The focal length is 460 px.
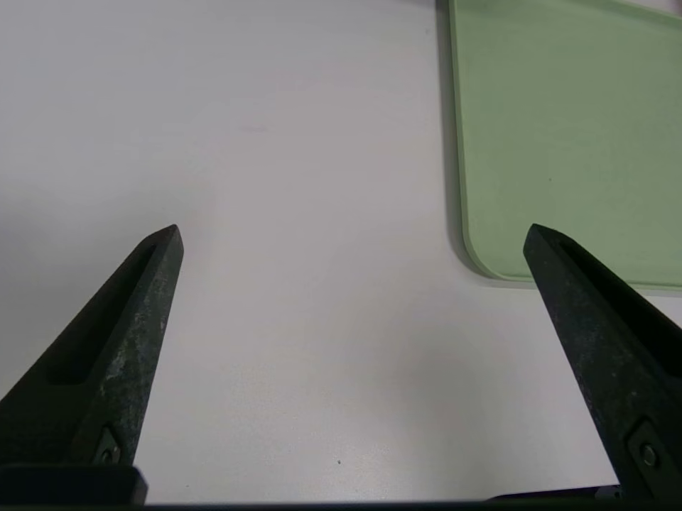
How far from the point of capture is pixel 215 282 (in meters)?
0.276

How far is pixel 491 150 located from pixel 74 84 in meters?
0.294

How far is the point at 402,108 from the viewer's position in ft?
1.122

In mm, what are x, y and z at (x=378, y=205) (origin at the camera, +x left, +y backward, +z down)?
(-25, -321, -35)

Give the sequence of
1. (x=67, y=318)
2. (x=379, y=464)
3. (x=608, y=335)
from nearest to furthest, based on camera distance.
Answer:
(x=608, y=335), (x=67, y=318), (x=379, y=464)

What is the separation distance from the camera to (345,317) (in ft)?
0.978

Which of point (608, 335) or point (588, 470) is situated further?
point (588, 470)

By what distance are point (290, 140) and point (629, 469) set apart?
266 mm

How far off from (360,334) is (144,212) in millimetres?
155

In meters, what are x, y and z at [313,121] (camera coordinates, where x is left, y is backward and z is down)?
(0.019, -0.318, -0.093)

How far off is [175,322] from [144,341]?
181 millimetres

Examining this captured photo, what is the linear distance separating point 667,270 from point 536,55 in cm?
21.0

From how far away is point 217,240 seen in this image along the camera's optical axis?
0.281m

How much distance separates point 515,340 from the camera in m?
0.335

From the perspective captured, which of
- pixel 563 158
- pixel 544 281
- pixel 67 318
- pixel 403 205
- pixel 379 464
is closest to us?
pixel 544 281

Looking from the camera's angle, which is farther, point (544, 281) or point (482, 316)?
point (482, 316)

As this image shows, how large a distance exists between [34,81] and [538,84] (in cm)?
37.3

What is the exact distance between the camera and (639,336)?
0.307 feet

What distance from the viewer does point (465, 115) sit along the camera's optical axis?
0.356m

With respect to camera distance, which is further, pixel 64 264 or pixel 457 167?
pixel 457 167

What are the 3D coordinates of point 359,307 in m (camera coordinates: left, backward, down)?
(-0.011, -0.302, 0.034)

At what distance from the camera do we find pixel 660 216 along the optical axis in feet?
1.322

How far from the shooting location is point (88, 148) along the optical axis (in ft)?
0.877
